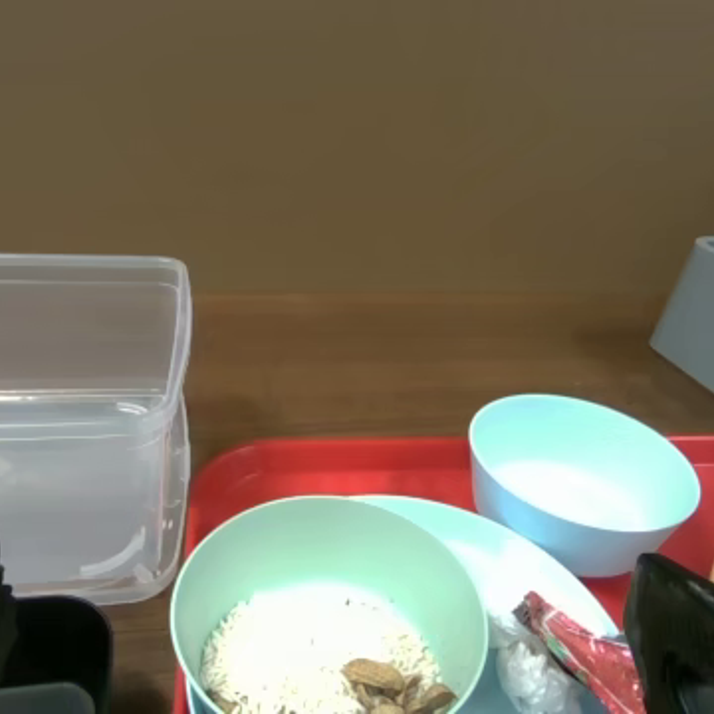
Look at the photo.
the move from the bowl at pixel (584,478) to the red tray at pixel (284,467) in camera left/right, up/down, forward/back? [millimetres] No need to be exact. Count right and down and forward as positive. (-184, -9, -10)
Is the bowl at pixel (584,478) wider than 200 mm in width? No
